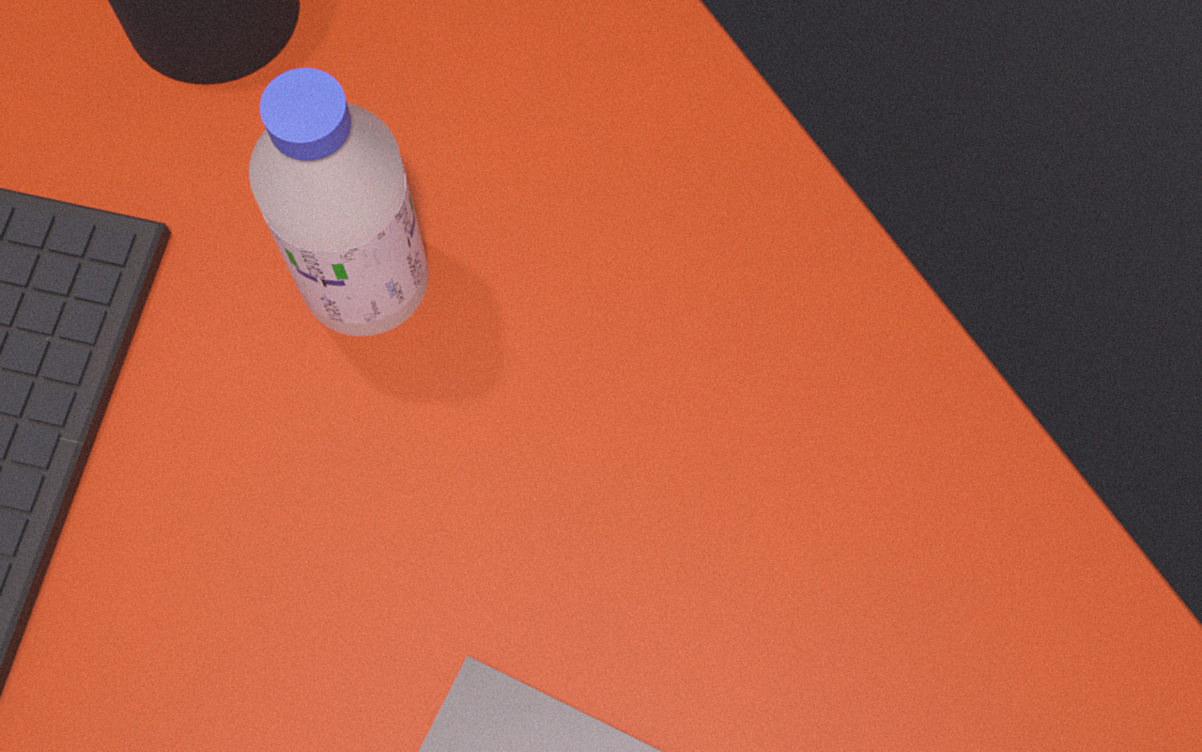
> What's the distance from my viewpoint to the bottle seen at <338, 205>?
51.2 cm
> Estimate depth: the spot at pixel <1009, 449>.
60.3 cm
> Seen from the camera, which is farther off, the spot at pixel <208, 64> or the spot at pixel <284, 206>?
The spot at pixel <208, 64>
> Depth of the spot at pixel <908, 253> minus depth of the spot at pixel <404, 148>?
55.7 cm
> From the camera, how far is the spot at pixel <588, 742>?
55.4 cm
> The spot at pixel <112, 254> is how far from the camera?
61.0 cm
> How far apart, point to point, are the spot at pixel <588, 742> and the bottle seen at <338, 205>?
23.3 cm
